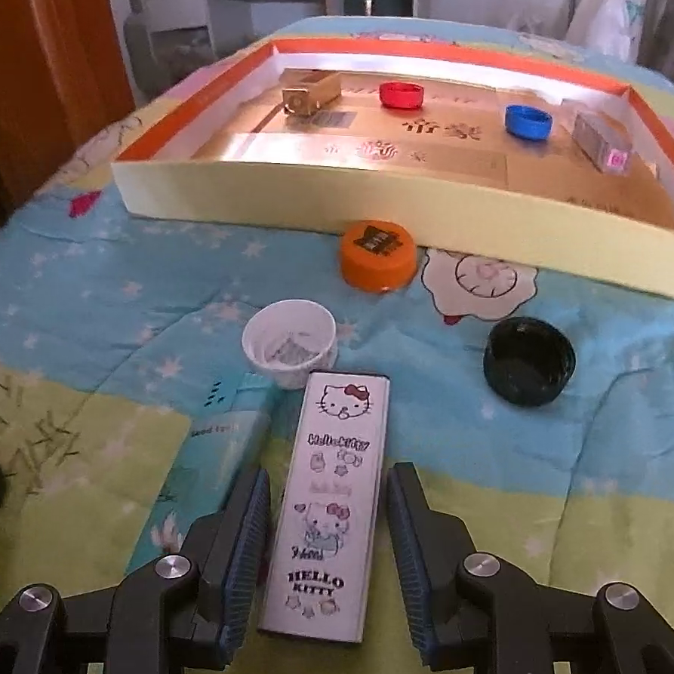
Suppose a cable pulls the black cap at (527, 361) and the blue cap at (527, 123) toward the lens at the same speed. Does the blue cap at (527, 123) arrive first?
no
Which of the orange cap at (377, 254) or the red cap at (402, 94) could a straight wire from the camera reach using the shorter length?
the orange cap
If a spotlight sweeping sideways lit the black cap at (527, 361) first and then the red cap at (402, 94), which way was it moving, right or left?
left
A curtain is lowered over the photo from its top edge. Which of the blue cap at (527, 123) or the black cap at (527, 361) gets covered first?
the blue cap
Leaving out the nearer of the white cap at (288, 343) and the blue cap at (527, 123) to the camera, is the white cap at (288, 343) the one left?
no
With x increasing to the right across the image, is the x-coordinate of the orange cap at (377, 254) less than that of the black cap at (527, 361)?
yes
